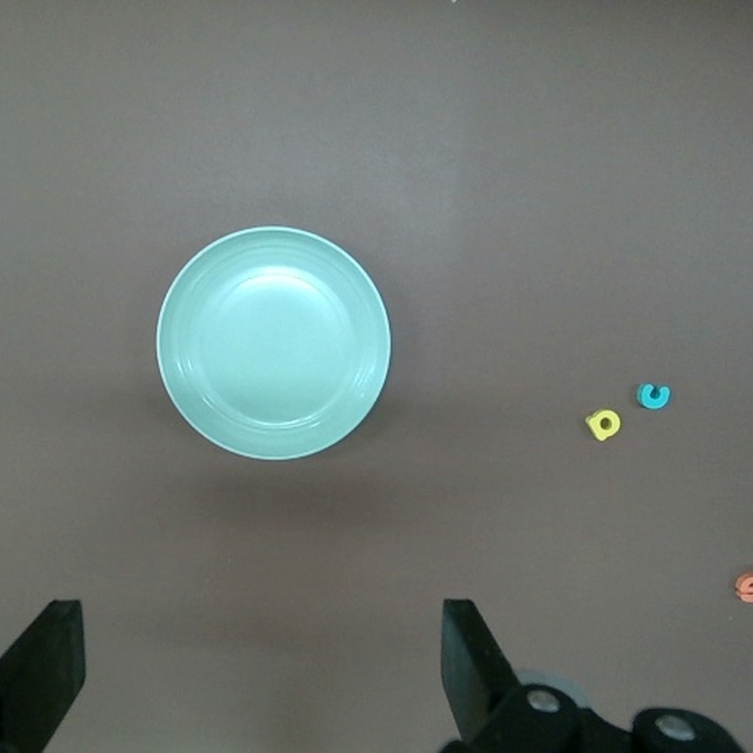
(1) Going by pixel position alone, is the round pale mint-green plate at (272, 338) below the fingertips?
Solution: No.
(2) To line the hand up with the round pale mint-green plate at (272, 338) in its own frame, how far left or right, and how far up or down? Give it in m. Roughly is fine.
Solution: Left 0.02 m and up 0.07 m.
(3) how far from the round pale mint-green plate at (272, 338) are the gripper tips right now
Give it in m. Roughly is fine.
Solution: About 0.38 m.
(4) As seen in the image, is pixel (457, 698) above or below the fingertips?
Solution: Below.
